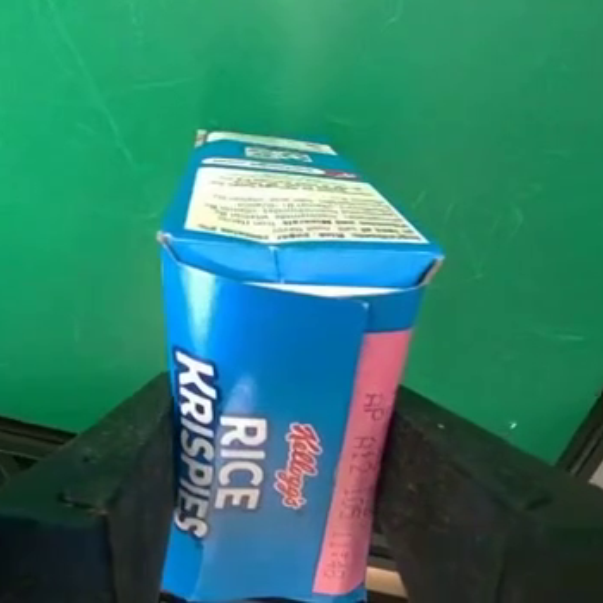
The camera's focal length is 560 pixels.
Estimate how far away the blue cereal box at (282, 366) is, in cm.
8.4
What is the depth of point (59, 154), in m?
0.20
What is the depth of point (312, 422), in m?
0.09
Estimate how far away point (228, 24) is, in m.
0.18
